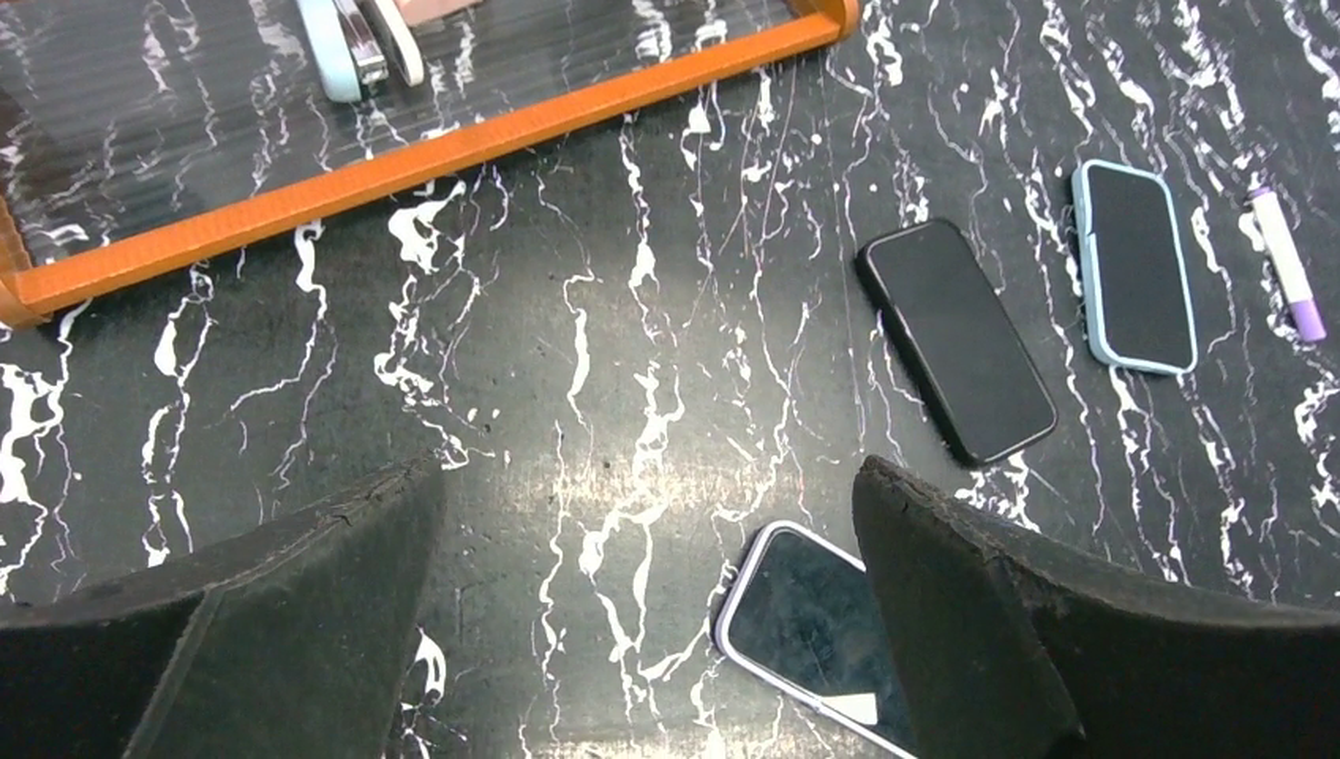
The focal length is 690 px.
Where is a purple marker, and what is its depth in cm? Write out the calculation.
Position in the image: (1287, 266)
Endpoints: (1258, 188), (1315, 341)
Apparent span = √((1315 − 1258)² + (341 − 188)²) = 163 px
True span ≈ 12.3 cm
Distance = focal length × true span ÷ apparent span = 690 × 12.3 ÷ 163 = 52.1 cm
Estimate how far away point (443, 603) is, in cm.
31.8
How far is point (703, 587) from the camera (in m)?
0.347
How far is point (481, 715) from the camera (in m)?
0.309
